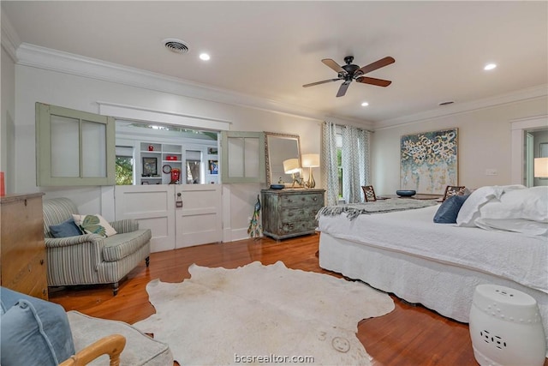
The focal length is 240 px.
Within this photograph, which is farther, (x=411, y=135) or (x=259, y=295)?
(x=411, y=135)

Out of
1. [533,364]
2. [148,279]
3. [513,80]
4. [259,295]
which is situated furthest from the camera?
[513,80]

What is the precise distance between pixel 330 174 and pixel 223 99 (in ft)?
9.44

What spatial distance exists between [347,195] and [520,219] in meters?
4.36

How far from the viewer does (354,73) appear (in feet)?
9.59

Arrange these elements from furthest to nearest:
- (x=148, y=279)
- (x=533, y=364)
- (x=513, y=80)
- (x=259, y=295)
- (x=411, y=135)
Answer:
(x=411, y=135), (x=513, y=80), (x=148, y=279), (x=259, y=295), (x=533, y=364)

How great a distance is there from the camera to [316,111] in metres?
5.39

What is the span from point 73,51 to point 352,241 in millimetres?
3893

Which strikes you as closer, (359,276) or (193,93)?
(359,276)

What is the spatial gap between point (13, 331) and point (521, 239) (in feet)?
8.20

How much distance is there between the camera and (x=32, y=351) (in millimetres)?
677

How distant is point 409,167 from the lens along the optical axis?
5773 mm

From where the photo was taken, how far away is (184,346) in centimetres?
159

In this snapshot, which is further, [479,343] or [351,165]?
[351,165]

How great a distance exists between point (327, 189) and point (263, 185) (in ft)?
5.45

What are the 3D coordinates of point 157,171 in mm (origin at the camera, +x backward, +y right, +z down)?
(-5617, -2670, -276)

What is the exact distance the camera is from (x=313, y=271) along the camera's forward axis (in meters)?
2.91

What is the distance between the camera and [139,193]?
3.57m

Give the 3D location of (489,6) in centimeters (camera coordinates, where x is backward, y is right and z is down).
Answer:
(-217, 192, -157)

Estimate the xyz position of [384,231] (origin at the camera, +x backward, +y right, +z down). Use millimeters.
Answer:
(-2336, 1053, 459)

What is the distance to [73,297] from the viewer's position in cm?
230

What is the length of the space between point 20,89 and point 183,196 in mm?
2232

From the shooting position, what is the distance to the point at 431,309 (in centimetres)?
202
